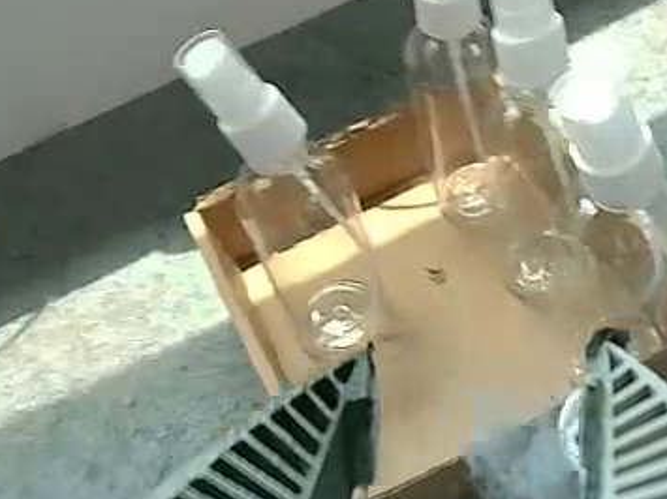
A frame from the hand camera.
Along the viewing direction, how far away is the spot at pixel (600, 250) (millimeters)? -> I'd say 265 mm.
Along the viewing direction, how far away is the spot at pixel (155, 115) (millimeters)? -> I'd say 467 mm.
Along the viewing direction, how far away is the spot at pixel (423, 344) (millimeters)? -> I'd say 339 mm.
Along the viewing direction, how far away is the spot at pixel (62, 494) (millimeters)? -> I'd say 338 mm.
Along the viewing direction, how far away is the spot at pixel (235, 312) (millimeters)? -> I'd say 321 mm.
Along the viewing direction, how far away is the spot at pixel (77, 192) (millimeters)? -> I'd say 442 mm.
